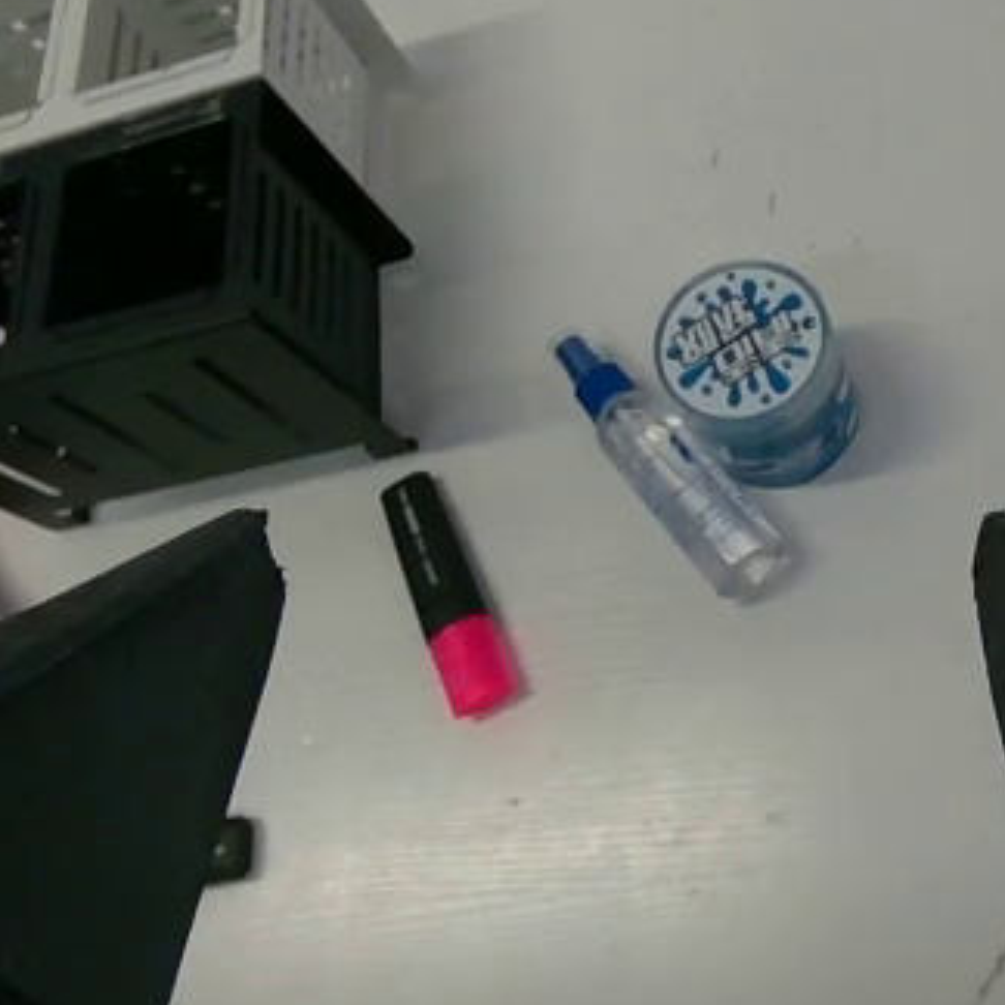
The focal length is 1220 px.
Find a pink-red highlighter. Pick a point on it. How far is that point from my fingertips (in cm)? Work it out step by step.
Where the fingertips would meet: pixel (621, 545), depth: about 14.9 cm
Pink-red highlighter: pixel (460, 628), depth: about 47.2 cm
Ahead = object depth - fingertip depth = 47.2 - 14.9 = 32.3 cm
Right of the fingertips: about -7.5 cm
Down from the fingertips: about 7.4 cm
Total distance = sqrt(ahead^2 + right^2 + down^2) = sqrt(32.3^2 + (-7.5)^2 + 7.4^2) = 34.0 cm
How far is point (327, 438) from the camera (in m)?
0.504
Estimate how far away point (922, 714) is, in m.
0.429
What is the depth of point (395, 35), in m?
0.631
